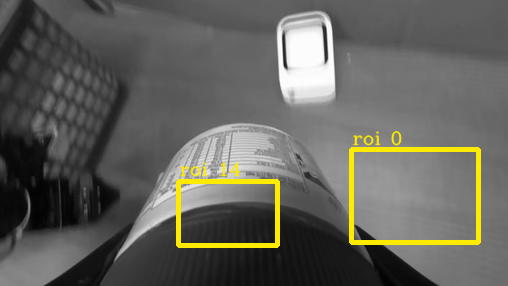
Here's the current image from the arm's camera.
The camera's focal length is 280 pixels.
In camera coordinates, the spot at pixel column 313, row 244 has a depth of 2 inches.
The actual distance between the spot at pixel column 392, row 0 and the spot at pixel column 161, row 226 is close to 19 inches.
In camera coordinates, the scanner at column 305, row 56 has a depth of 17 inches.
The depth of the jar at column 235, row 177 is 3 inches.
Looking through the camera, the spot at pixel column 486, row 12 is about 15 inches away.
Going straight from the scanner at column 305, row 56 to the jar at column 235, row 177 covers 16 inches.
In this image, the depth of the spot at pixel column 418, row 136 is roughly 17 inches.
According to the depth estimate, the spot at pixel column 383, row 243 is 16 inches from the camera.
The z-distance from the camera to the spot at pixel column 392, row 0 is 17 inches.
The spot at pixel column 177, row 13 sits 26 inches from the camera.
